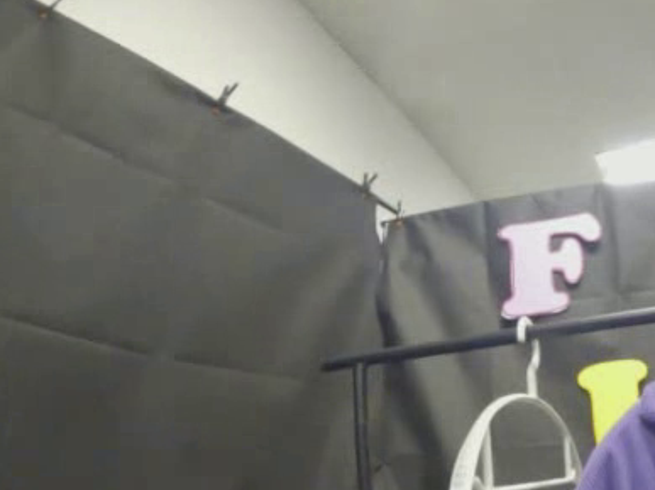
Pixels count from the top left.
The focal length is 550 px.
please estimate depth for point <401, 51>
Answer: ~2.55 meters.
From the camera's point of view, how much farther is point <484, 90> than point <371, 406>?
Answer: ~1.45 meters.
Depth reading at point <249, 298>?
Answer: ~1.24 meters.
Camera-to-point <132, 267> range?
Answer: ~1.05 meters.
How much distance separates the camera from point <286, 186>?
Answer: ~1.49 meters.
